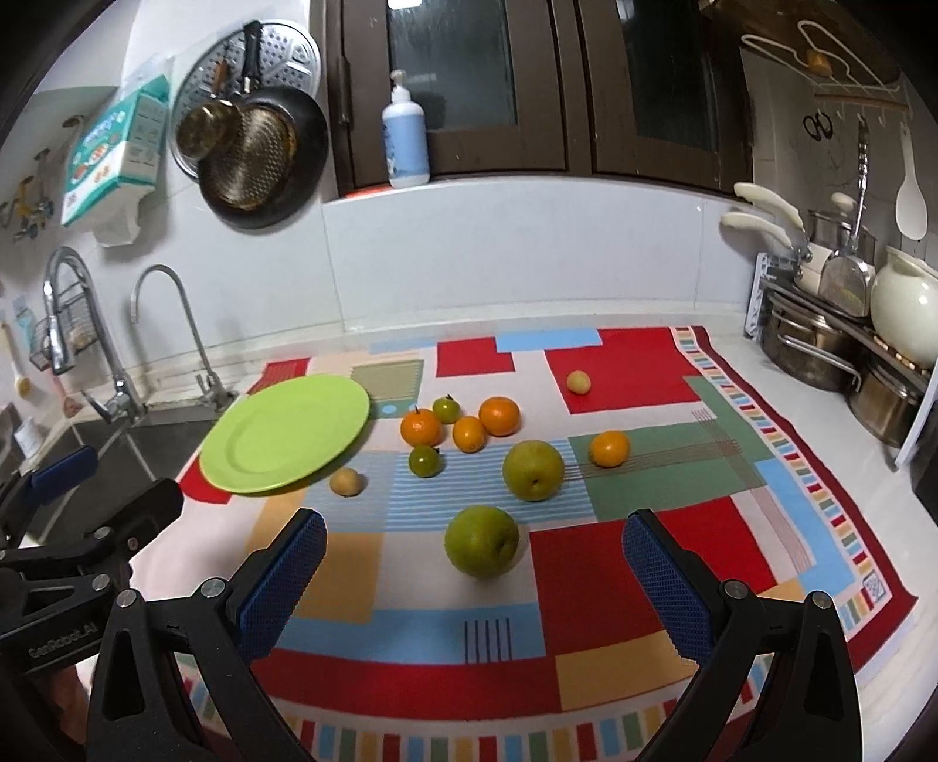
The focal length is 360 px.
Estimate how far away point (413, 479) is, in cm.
32.4
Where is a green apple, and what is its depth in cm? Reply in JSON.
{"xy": [480, 541], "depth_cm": 21.5}
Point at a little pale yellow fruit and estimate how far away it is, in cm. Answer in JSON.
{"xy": [578, 382], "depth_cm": 41.3}
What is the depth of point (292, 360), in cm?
54.3
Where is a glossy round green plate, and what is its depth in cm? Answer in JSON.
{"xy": [285, 432], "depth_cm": 39.0}
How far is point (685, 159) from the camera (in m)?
0.450
